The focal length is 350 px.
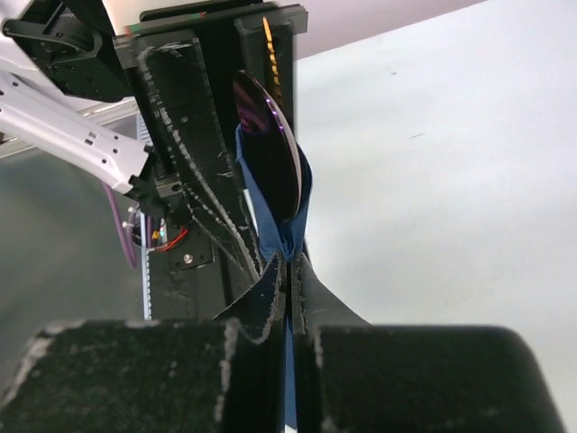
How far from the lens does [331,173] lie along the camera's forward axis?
57.3cm

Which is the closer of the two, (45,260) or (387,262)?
(387,262)

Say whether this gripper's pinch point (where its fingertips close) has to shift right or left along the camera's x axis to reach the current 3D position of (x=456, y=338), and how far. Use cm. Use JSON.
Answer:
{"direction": "right", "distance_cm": 1.7}

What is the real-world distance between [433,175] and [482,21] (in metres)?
0.337

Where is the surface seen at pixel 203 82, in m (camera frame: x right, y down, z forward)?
(-0.035, -0.053, 0.136)

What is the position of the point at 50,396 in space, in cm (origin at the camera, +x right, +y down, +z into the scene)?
(-2.1, 1.6, 3.1)

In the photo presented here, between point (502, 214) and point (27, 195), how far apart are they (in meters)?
0.837

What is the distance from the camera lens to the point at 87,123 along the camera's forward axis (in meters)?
0.415

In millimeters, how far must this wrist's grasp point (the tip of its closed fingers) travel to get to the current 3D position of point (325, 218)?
398

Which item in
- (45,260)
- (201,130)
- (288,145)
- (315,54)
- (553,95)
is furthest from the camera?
(315,54)

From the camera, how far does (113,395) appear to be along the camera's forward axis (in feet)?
0.101

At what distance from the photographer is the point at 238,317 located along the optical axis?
81 mm

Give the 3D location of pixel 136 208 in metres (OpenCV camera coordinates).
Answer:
(-0.270, -0.017, 0.608)

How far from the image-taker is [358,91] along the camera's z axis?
2.057 ft

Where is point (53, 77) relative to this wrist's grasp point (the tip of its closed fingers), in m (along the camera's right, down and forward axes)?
(-0.172, -0.119, 0.103)

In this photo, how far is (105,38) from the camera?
0.223m

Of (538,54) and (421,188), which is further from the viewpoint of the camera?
(538,54)

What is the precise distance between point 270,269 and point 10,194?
2.610ft

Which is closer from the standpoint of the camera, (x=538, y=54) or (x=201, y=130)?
(x=201, y=130)

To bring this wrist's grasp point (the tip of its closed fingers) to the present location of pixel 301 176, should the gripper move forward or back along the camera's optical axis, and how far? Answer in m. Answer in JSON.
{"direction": "back", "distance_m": 0.025}

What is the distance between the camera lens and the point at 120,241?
1.950ft

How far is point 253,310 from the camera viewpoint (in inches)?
3.38

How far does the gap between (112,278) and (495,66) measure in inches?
28.78

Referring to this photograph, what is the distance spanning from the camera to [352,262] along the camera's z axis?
50.8cm

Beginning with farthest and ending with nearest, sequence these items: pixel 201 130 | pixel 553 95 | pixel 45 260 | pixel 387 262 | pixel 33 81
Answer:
1. pixel 45 260
2. pixel 553 95
3. pixel 387 262
4. pixel 33 81
5. pixel 201 130

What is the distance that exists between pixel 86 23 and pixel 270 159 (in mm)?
189

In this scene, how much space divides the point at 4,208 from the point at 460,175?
82.7cm
